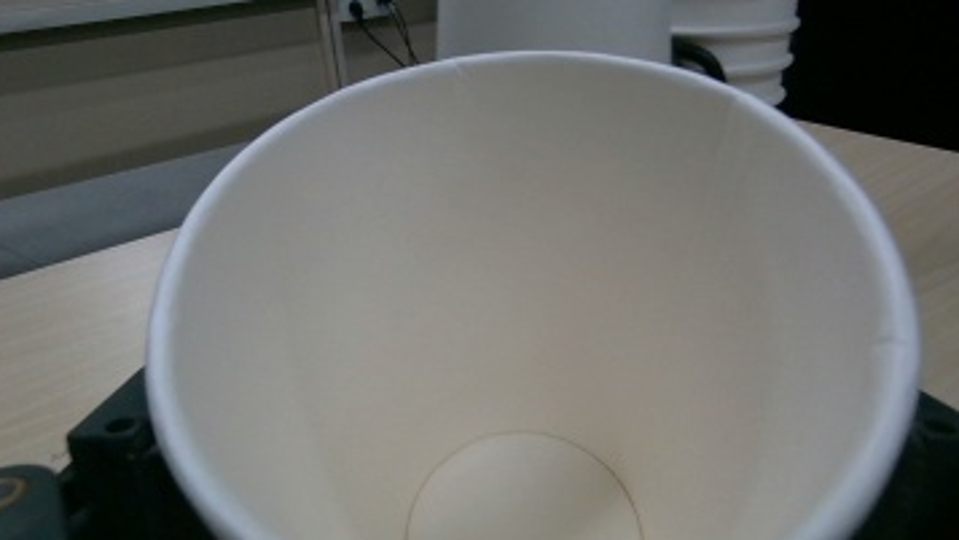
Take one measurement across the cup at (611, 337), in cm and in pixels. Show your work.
True size ~ 8.1 cm
Edges: (151, 337), (917, 337)
Size in pixels = 917 - 151 = 766 px
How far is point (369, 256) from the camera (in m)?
0.10
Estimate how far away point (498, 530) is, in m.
0.13
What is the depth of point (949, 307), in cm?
28.3
